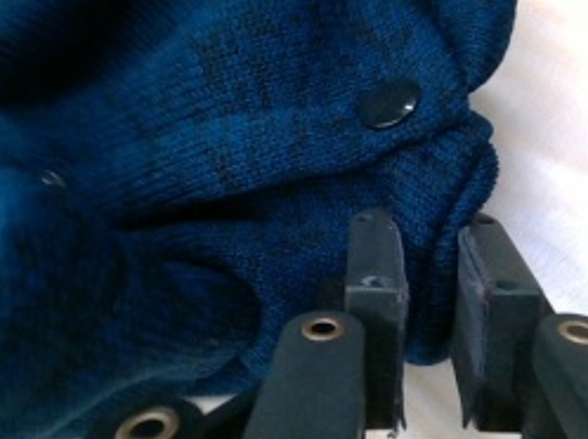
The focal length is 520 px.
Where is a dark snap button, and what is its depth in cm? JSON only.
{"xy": [390, 105], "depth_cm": 9.5}
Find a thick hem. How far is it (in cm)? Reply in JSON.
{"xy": [466, 164], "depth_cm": 9.6}
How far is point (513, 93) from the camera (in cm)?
15.8
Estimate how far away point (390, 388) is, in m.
0.08
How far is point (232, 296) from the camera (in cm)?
10.1
